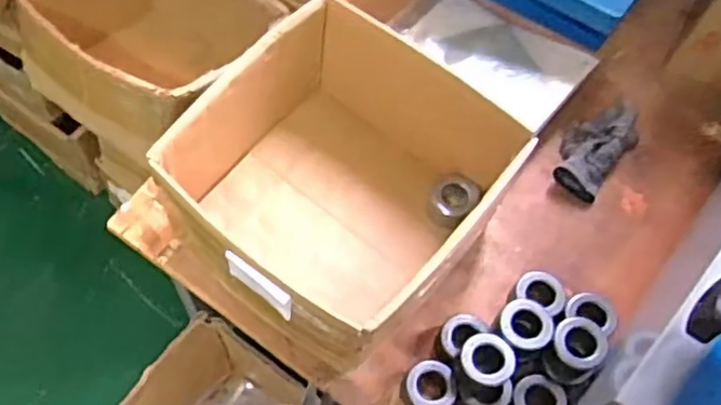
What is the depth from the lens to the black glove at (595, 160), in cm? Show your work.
Opposite edges: (627, 106), (564, 192)
Actual size across the view ~ 14.4 cm
Size in pixels = sqrt((627 - 564)**2 + (192 - 106)**2) = 107 px
Focal length ~ 680 px
Distance = focal length * actual size / size in pixels = 680 * 14.4 / 107 = 91.5 cm
